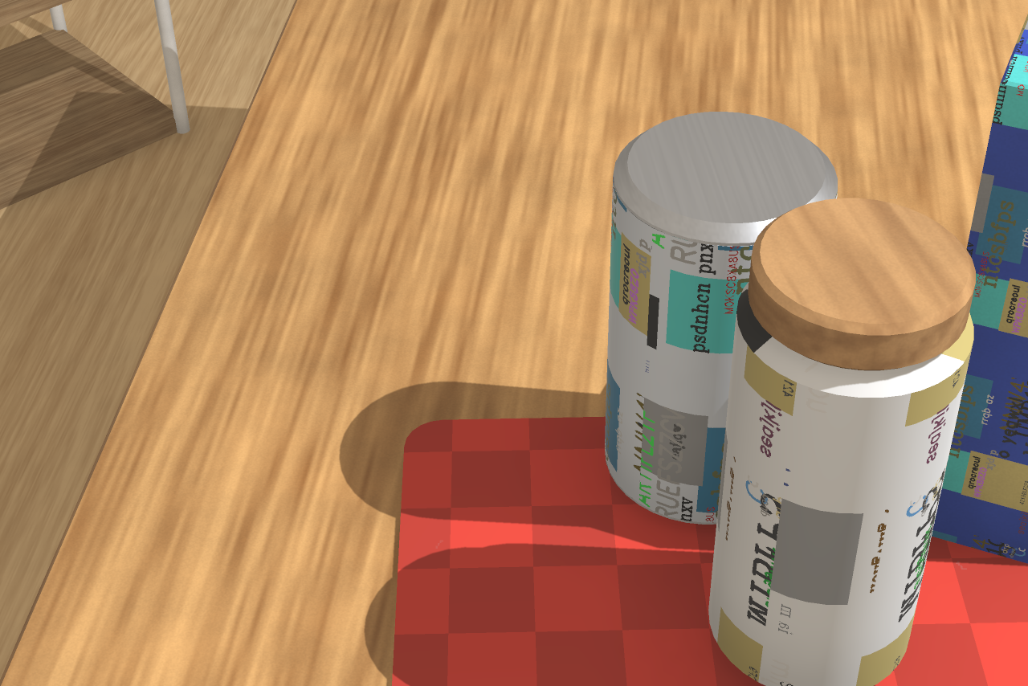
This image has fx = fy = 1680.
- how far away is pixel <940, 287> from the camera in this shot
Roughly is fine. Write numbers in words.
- forty-one centimetres
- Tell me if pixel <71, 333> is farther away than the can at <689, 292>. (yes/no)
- yes
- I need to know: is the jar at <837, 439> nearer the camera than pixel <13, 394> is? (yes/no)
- yes
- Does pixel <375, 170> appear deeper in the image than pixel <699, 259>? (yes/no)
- yes
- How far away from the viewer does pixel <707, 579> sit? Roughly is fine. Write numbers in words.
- fifty-three centimetres
